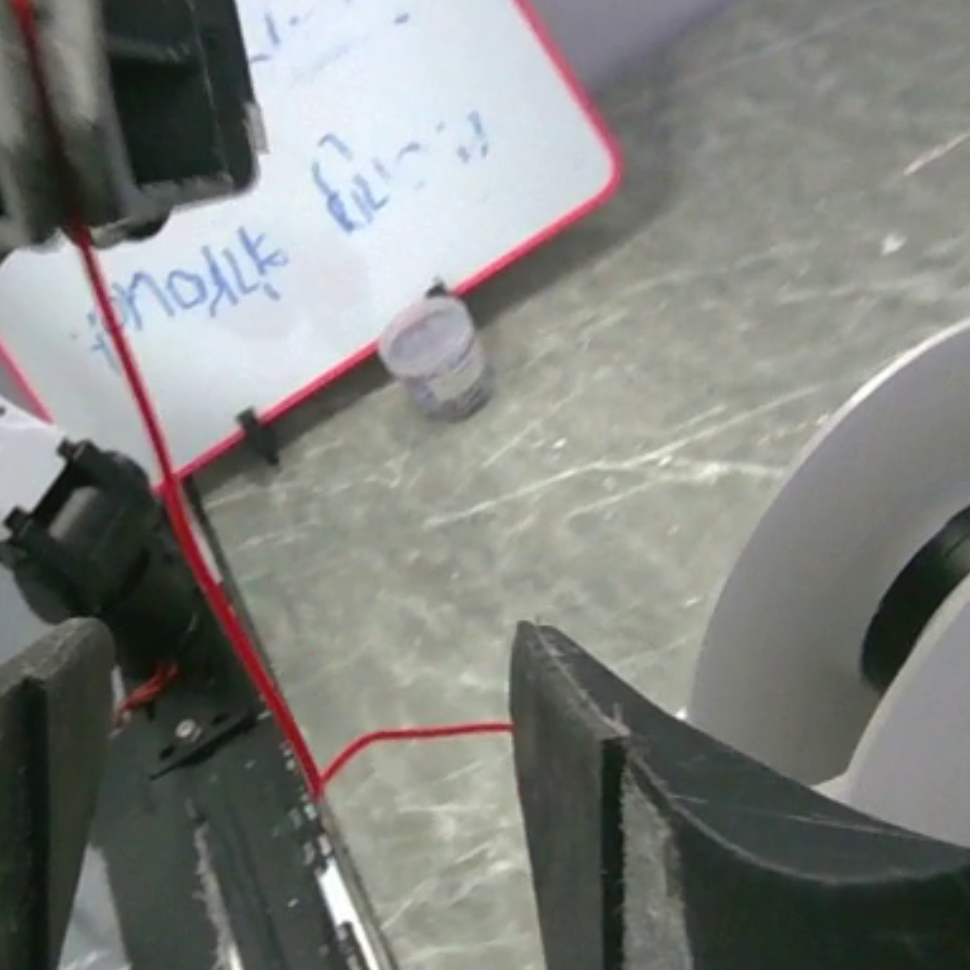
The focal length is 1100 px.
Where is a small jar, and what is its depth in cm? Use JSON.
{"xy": [439, 358], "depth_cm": 67.1}
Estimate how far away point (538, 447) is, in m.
0.653
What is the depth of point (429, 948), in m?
0.486
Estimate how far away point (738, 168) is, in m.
0.737
